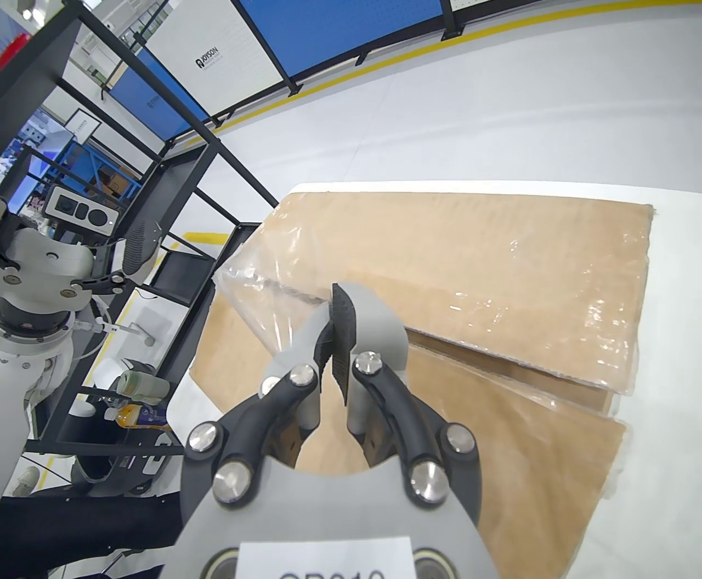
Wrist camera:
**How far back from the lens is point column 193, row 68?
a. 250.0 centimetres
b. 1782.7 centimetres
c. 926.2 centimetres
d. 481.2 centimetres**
a.

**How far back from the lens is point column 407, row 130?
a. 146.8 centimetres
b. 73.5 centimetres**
a.

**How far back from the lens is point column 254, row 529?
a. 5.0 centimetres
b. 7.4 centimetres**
a.

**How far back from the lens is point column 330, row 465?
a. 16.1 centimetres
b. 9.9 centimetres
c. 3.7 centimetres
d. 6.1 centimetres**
a.

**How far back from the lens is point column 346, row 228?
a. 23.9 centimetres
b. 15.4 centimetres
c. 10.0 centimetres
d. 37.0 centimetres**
a.

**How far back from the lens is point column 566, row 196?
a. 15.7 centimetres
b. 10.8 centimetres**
a.

